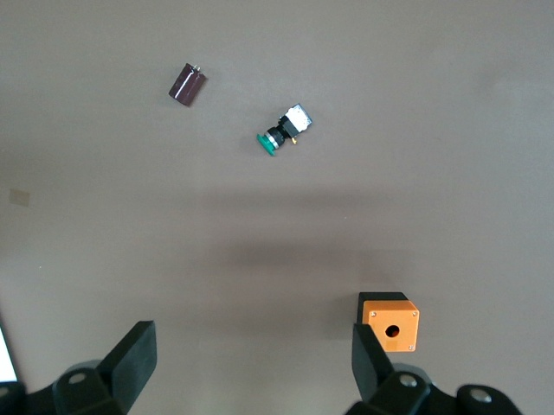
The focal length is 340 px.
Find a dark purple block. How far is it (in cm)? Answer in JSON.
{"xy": [188, 84], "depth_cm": 46.6}
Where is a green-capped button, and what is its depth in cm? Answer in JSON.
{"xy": [282, 135], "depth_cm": 48.7}
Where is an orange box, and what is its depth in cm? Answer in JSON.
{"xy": [390, 322], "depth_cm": 50.9}
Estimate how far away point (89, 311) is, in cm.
56.0
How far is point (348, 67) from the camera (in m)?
0.486
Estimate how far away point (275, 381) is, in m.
0.596
